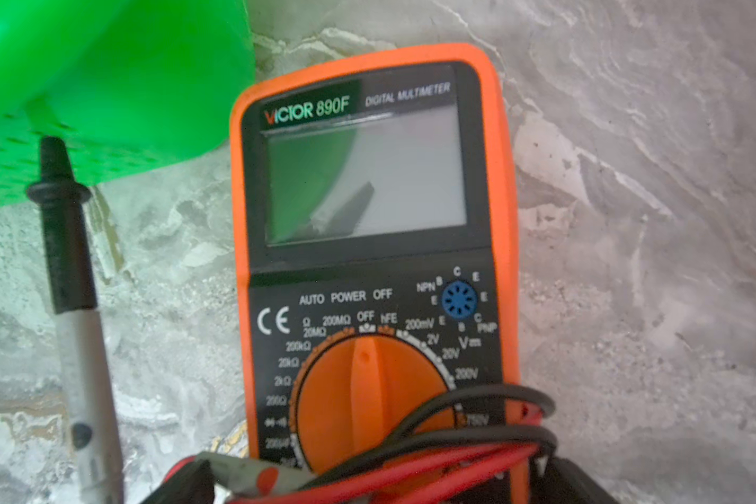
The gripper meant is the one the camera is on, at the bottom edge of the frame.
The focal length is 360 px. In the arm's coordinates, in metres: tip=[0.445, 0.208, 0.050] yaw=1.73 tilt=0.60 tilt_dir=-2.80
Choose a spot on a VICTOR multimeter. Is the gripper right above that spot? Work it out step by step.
VICTOR multimeter: pixel (373, 158)
Spot straight below the gripper: (381, 482)
Gap right in the image ≈ -0.002 m
Gap up in the image ≈ 0.082 m
Image right, in the arm's axes = (cos(yaw), sin(yaw)) = (cos(1.73), sin(1.73)) = (-0.159, 0.987)
Image up, in the arm's axes = (-sin(yaw), cos(yaw)) = (-0.987, -0.159)
Move = gap right × image right + gap up × image up = -0.002 × (-0.159, 0.987) + 0.082 × (-0.987, -0.159) = (-0.081, -0.015) m
New position = tip + move = (0.445, 0.208) + (-0.081, -0.015) = (0.364, 0.193) m
Length of the move = √((-0.081)² + (-0.015)²) = 0.082 m
Lined up (within 0.02 m)? 0.082 ≥ 0.02, so no
